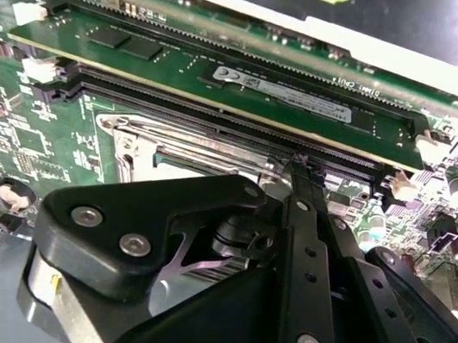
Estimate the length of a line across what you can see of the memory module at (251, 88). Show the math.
True size ≈ 12.8 cm
Opposite edges: (45, 20), (414, 142)
Apparent size = sqrt((414 - 45)^2 + (142 - 20)^2) = 389 px
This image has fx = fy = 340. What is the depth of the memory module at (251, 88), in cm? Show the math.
Depth = focal length * true size / apparent size = 340 * 12.8 / 389 = 11.2 cm
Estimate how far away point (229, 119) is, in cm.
14.7
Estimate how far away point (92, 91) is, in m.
0.143
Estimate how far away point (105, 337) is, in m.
0.063
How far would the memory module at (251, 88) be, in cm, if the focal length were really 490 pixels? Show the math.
Depth = focal length * true size / apparent size = 490 * 12.8 / 389 = 16.1 cm
